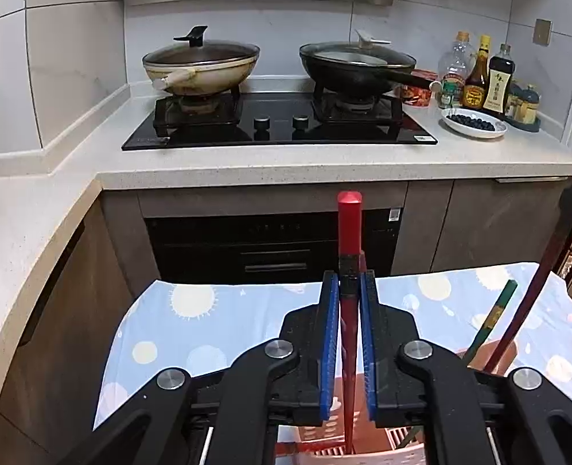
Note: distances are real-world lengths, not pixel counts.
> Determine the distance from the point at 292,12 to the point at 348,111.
17.0 inches
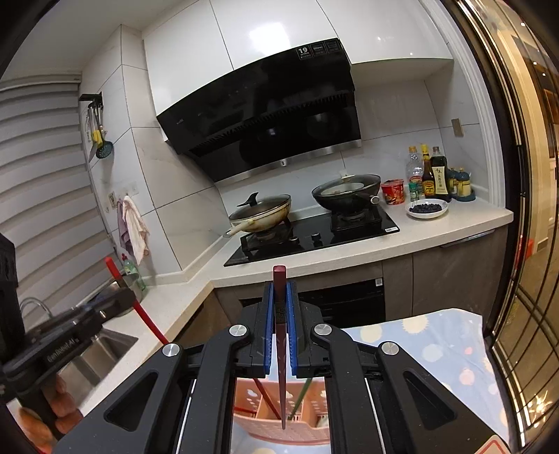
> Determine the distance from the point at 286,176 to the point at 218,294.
29.7 inches
